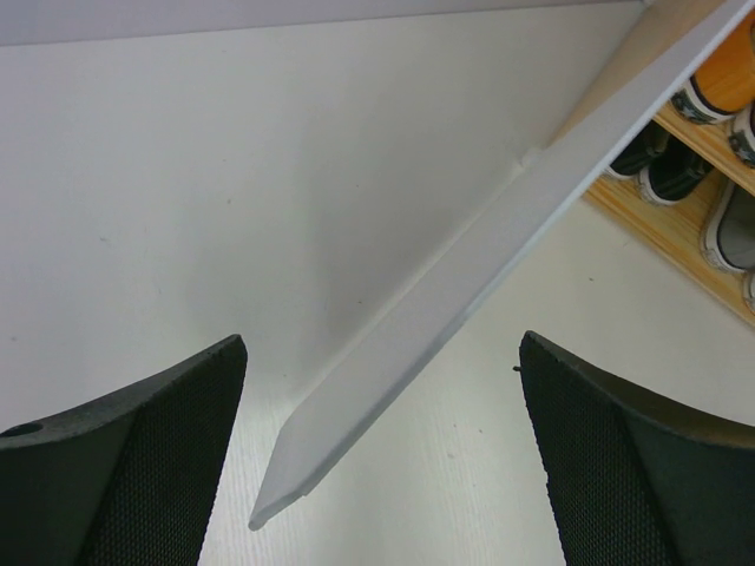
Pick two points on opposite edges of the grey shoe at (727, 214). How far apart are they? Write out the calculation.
True span ≈ 10.6 cm
Endpoints: (727, 184), (727, 271)
Apparent span = 271 - 184 = 87 px
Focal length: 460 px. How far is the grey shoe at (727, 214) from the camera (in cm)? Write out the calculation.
Depth = focal length × true span / apparent span = 460 × 10.6 / 87 = 56.0 cm
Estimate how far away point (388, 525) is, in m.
0.454
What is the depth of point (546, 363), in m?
0.124
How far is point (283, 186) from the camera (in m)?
0.498
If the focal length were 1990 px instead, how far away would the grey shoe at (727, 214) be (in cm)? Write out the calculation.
Depth = focal length × true span / apparent span = 1990 × 10.6 / 87 = 242.5 cm
